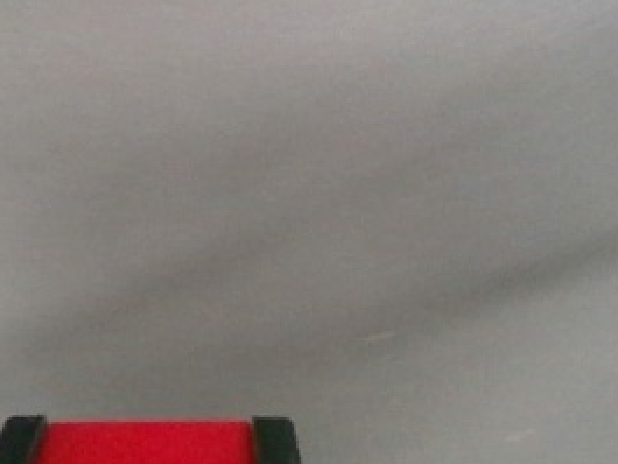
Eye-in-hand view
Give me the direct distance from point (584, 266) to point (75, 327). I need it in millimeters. 137 millimeters
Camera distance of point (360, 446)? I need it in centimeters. 26.5 centimeters
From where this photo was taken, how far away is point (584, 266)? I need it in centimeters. 24.8 centimeters
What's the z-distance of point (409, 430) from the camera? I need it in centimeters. 26.4 centimeters
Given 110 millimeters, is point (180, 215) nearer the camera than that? no
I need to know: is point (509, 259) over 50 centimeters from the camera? no
